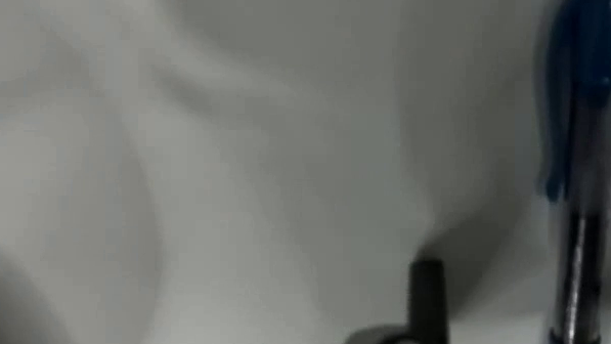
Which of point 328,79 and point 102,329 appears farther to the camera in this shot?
point 102,329

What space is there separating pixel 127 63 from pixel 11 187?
0.128ft

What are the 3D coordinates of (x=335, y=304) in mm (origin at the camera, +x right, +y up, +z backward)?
(7, -30, -169)

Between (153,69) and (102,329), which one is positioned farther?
(102,329)

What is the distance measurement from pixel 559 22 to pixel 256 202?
7.0 cm

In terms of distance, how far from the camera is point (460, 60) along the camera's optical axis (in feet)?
0.461

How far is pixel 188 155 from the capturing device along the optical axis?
6.19 inches

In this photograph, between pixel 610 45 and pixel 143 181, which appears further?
pixel 143 181

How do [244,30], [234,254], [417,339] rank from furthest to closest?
[234,254] → [244,30] → [417,339]

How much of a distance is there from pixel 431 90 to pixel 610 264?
56 mm

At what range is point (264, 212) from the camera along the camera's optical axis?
161mm

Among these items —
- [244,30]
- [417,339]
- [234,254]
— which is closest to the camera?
[417,339]

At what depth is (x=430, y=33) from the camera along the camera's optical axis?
0.457 feet

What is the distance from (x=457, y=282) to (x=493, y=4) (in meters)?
0.061

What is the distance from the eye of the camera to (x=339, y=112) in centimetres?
14.8

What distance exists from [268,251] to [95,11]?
58mm

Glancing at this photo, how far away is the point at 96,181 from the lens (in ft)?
0.535

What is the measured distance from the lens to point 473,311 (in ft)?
0.540

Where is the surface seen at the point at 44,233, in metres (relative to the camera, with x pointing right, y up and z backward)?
(-0.055, -0.014, -0.171)

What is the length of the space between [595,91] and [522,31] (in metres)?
0.017

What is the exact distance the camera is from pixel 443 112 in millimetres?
145

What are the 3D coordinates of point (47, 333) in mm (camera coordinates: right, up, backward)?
(-59, -38, -182)

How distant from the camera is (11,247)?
0.173 metres
